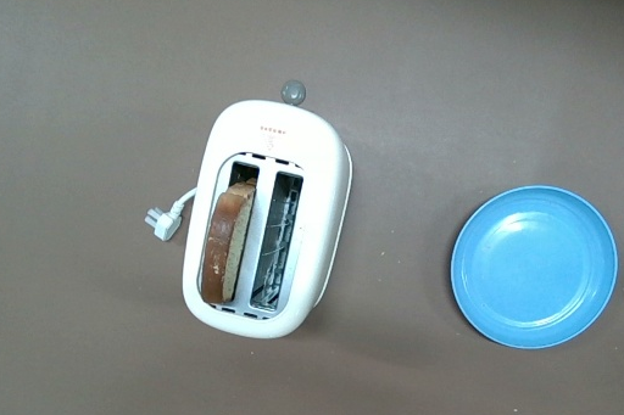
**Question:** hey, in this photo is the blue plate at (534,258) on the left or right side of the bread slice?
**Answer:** right

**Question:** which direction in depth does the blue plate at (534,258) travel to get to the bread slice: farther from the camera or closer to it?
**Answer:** closer

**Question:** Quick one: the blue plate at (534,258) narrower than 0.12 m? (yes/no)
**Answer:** no

